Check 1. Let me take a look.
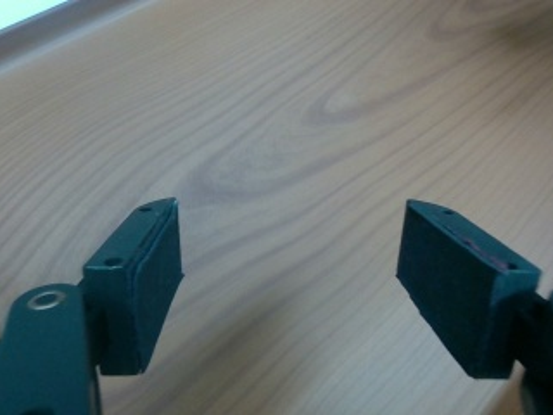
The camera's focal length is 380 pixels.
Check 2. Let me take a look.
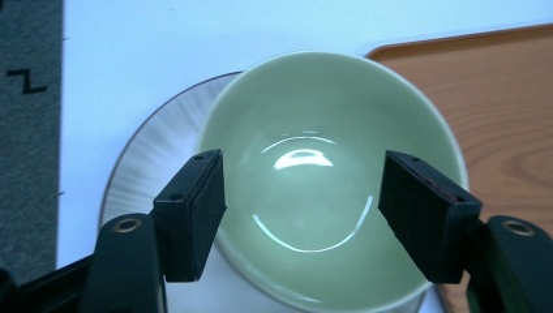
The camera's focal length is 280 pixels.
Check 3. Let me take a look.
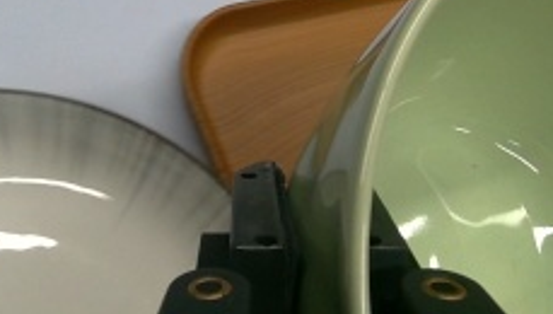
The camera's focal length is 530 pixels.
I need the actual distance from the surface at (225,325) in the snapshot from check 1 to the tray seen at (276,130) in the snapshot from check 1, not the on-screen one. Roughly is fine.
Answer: Estimated: 4 inches.
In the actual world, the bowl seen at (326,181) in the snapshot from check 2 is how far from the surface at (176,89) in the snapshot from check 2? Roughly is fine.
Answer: It comes to 5 inches.
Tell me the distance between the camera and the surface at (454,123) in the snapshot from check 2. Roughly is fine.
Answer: Roughly 9 inches from the viewpoint.
